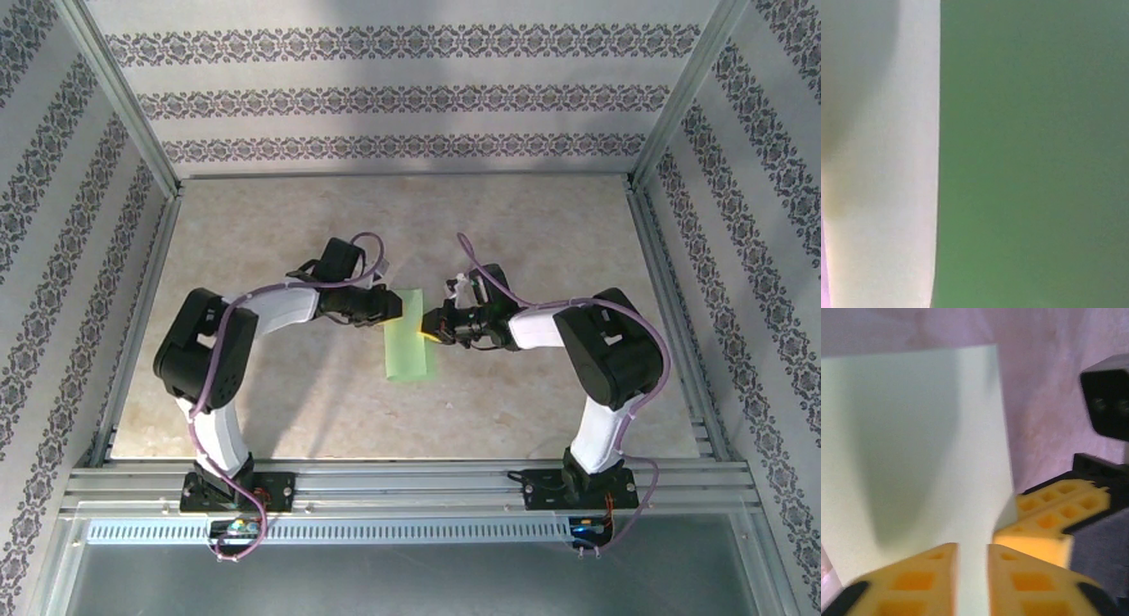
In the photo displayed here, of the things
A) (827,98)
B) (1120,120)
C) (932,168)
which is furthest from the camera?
(827,98)

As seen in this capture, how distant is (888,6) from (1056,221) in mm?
98

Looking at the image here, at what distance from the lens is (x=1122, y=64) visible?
0.09 m

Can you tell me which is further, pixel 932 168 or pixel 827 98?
pixel 827 98

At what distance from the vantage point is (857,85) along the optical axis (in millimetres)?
182

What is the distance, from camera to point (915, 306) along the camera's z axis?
161 millimetres

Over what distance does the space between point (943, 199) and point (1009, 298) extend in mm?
38

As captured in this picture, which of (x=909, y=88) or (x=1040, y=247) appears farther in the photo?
(x=909, y=88)

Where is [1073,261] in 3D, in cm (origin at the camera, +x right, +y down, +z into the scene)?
(2.2, 2.4, 9.9)

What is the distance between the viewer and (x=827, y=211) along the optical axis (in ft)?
0.75

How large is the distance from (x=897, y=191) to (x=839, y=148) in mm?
57

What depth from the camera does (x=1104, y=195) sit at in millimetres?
91

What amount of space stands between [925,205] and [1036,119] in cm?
6.0

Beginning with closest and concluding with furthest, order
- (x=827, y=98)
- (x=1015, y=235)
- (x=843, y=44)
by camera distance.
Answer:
(x=1015, y=235) < (x=843, y=44) < (x=827, y=98)

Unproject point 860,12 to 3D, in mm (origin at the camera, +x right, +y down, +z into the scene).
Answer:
(-45, -55, 172)

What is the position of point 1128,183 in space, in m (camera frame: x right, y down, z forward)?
(0.029, 0.006, 0.087)

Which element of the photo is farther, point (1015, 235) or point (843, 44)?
point (843, 44)

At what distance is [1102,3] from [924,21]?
0.211 ft

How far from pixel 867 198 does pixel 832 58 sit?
66mm

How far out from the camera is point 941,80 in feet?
0.43

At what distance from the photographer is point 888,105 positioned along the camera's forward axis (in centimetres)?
16.2

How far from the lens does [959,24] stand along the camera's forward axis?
0.402ft

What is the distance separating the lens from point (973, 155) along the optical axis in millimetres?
124
